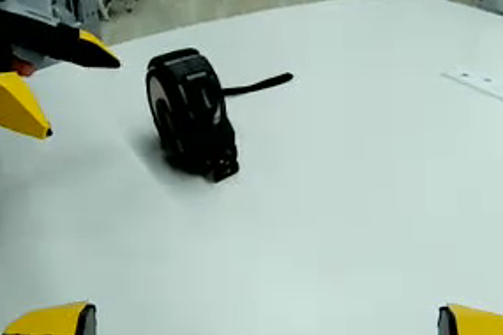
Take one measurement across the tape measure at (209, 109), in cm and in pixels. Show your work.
Actual size ≈ 7.9 cm
Edges: (193, 171), (218, 76)
Size in the image = √((218 - 193)² + (171 - 76)²) = 98 px
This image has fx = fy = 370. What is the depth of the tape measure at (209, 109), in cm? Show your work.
Depth = focal length × actual size / size in the image = 370 × 7.9 / 98 = 29.8 cm
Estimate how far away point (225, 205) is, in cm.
26.1
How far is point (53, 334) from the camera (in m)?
0.066
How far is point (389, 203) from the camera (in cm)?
25.8
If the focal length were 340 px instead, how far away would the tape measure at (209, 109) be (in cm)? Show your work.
Depth = focal length × actual size / size in the image = 340 × 7.9 / 98 = 27.4 cm
